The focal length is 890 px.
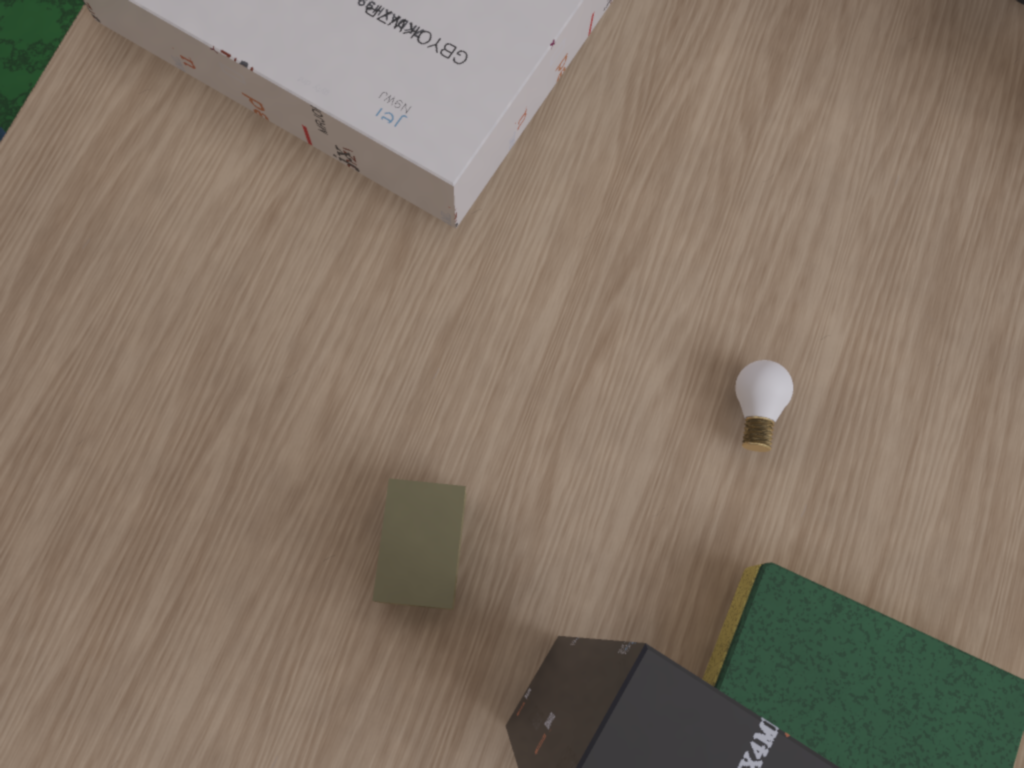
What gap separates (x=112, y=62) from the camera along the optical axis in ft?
1.34

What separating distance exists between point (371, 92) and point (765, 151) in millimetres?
181

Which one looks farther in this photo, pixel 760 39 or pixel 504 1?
pixel 760 39

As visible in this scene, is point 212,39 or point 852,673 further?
point 212,39

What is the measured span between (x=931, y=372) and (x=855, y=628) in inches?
4.87

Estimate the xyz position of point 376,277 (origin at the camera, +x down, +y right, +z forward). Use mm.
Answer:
(-46, -59, 385)

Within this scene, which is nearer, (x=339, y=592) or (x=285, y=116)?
(x=339, y=592)

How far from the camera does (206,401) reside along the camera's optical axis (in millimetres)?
368

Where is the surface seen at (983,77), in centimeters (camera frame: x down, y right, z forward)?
(-14.7, 22.6, 42.5)

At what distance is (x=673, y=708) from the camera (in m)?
0.17

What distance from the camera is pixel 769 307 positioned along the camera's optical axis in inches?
15.31

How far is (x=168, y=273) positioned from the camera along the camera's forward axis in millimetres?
382

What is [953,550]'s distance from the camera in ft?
1.19

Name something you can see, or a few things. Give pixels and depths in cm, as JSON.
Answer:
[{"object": "bulb", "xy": [762, 401], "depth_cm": 35.7}]

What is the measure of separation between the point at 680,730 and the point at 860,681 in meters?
0.19

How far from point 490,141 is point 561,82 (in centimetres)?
7.0

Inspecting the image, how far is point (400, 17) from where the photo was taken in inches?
14.71

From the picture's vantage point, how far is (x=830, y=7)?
1.418 ft
